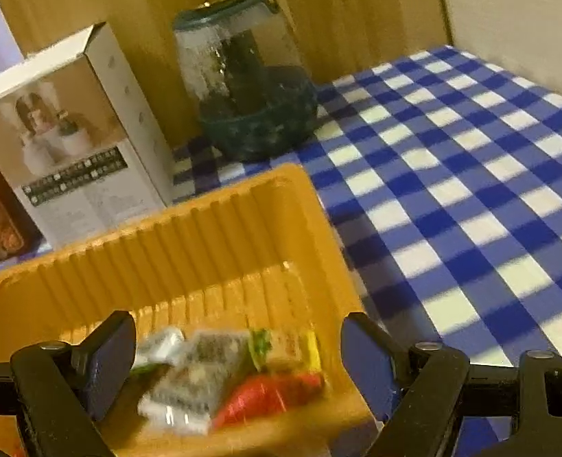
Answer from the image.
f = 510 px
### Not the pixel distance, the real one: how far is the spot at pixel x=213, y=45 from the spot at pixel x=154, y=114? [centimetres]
About 16.7 centimetres, straight-line.

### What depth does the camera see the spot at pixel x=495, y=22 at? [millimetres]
The camera is 522 millimetres from the spot at pixel x=495, y=22.

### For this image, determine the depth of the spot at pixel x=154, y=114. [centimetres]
The camera is 58.4 centimetres from the spot at pixel x=154, y=114.

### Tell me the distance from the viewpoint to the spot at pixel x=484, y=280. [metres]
It's about 0.316 metres away.

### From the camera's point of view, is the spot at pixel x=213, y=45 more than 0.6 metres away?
Nope.

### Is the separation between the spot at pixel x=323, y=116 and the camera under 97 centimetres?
Yep.

